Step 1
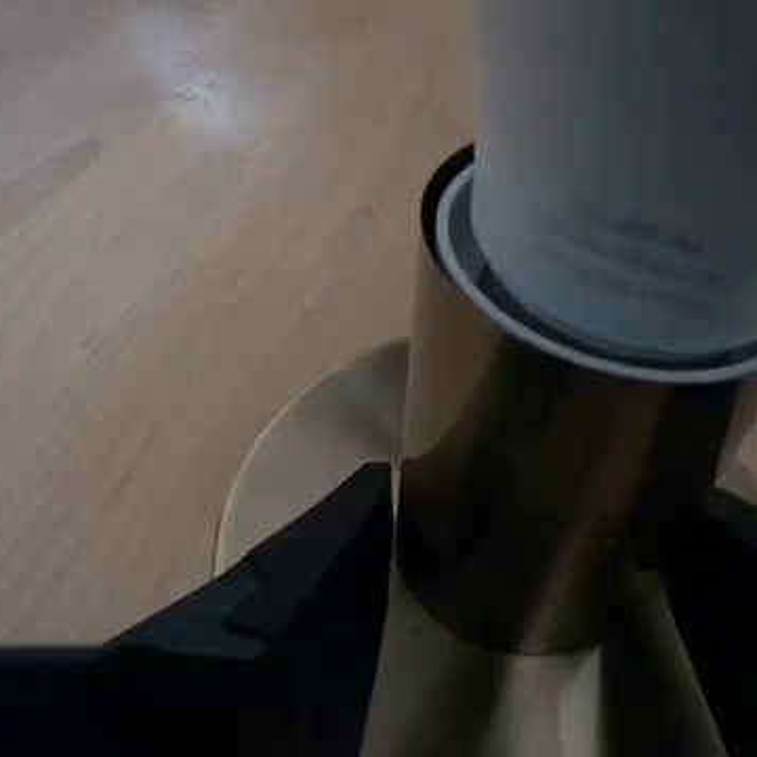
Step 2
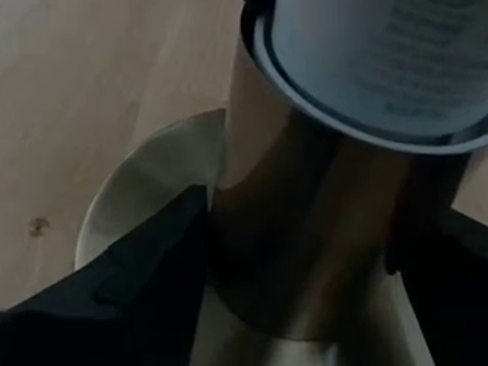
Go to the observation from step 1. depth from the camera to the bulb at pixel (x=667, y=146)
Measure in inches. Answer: 2.0 inches
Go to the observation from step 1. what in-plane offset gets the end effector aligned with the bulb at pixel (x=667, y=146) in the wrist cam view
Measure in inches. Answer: 0.2 inches to the right, 2.2 inches up
